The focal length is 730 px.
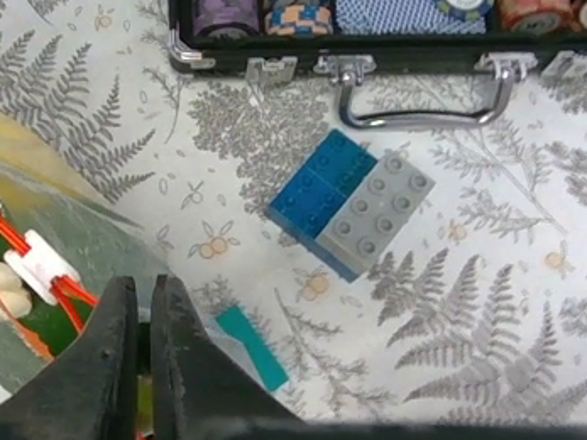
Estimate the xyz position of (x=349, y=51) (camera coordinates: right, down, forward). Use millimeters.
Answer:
(30, -98, 435)

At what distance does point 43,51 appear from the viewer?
0.439 meters

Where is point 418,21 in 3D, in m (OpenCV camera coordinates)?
(0.073, -0.120, 0.461)

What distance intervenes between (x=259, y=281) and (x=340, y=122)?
0.370ft

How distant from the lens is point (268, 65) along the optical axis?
0.424 m

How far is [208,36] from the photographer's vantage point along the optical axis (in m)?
0.425

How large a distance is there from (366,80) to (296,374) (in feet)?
0.614

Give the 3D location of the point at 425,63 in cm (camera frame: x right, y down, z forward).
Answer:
(7.6, -9.4, 45.7)

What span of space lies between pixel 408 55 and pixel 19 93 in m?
0.235

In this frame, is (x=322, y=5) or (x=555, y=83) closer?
(x=322, y=5)

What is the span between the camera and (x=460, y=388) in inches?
16.93

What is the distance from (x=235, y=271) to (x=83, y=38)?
17.7 centimetres

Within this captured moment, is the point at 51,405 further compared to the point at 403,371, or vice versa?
the point at 403,371

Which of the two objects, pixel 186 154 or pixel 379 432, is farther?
pixel 186 154

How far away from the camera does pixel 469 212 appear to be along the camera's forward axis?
46.1 centimetres

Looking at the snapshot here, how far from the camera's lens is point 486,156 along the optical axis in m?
0.474

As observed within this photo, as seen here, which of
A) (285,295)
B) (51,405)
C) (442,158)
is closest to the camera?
(51,405)

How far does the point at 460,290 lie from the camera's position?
446mm

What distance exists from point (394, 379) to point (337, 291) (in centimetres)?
5.7

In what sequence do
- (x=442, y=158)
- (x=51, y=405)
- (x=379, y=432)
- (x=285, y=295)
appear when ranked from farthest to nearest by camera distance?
1. (x=442, y=158)
2. (x=285, y=295)
3. (x=51, y=405)
4. (x=379, y=432)

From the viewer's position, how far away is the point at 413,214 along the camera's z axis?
0.454 metres

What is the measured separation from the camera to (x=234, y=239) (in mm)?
429

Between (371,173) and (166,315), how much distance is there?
309 mm
